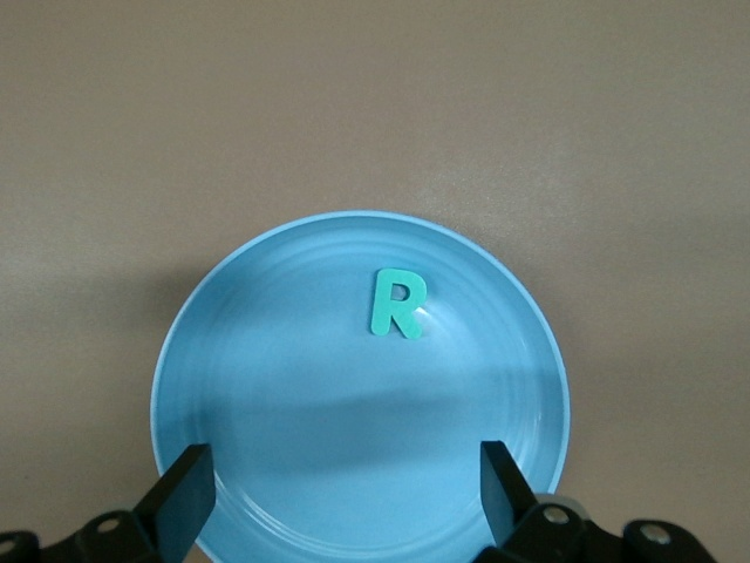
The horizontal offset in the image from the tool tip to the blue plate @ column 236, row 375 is 60 mm to the left.
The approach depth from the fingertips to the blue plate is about 67 mm.
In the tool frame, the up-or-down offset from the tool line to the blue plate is 5 mm up.
